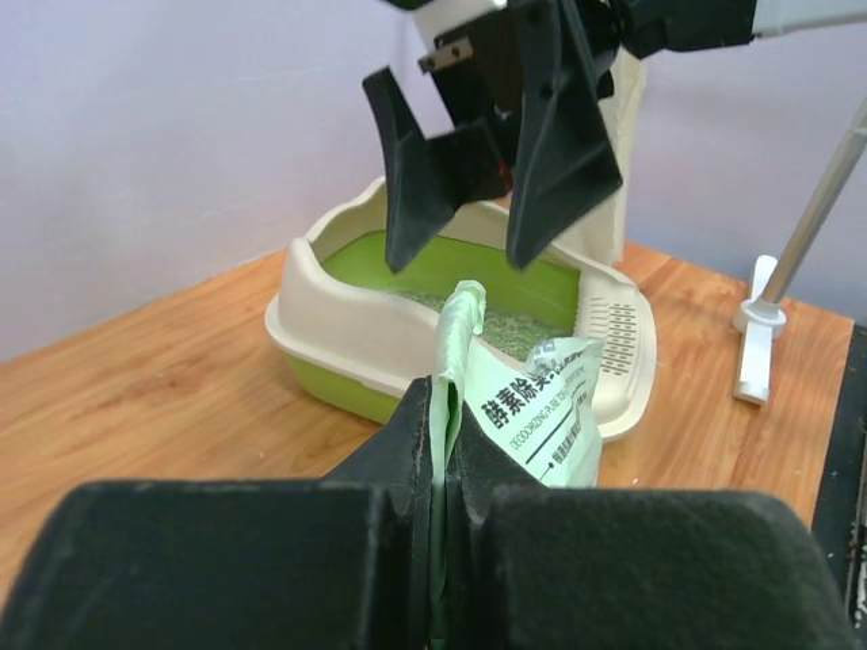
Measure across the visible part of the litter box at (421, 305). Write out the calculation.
Real size ≈ 37.0 cm
Edges: (275, 297), (652, 318)
Size in pixels = √((652 - 275)² + (318 - 297)²) = 378 px
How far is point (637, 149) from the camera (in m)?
0.87
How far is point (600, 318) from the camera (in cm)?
52.9
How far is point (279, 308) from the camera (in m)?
0.48
